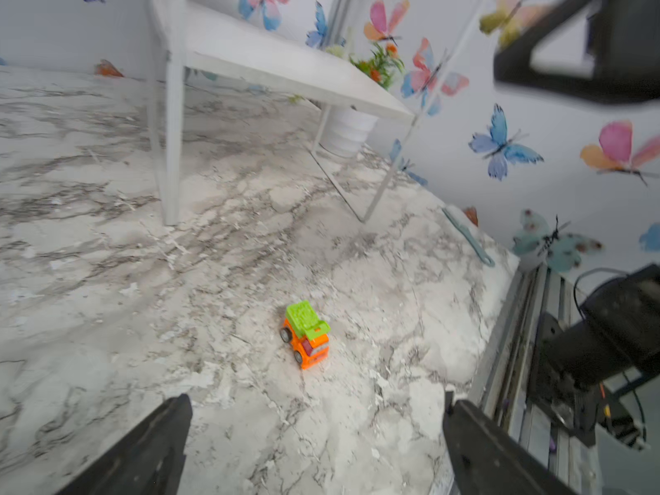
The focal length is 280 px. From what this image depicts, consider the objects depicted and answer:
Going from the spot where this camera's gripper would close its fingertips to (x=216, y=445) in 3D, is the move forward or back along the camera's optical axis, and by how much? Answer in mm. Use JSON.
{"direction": "forward", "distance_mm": 89}

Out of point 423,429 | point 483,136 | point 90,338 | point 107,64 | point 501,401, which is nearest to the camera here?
point 90,338

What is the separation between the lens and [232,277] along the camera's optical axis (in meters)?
0.282

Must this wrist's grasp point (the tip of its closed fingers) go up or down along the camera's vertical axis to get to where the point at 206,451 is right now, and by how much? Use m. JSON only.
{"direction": "down", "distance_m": 0.075}

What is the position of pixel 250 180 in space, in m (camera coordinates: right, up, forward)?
(-0.122, 0.096, 0.419)

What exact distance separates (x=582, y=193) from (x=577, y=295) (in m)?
0.195

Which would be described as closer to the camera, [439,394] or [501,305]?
[439,394]

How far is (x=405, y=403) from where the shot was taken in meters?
0.266

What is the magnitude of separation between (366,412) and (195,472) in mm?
139

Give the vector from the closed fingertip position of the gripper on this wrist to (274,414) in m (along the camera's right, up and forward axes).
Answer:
(-0.038, -0.069, 0.117)

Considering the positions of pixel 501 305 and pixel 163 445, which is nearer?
pixel 163 445

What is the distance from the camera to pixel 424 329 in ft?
1.139

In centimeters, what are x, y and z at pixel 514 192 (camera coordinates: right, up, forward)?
(41.1, 11.5, 64.7)

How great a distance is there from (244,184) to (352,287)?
21.1 centimetres

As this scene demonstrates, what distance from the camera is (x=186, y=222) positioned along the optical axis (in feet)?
1.011

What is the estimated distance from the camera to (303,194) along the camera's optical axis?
450 mm

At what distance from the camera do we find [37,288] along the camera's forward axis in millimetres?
202

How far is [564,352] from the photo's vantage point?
370 millimetres

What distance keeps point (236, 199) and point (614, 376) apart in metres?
0.487

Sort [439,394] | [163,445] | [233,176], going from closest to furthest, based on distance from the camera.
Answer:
1. [163,445]
2. [439,394]
3. [233,176]

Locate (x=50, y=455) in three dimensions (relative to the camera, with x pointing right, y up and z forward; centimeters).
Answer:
(-16.0, -11.1, 14.8)

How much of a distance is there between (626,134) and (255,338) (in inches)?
27.61

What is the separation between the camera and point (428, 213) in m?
0.594

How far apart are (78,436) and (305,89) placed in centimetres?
29.7

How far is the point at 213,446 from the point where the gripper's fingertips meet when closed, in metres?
0.137

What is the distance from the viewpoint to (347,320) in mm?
308
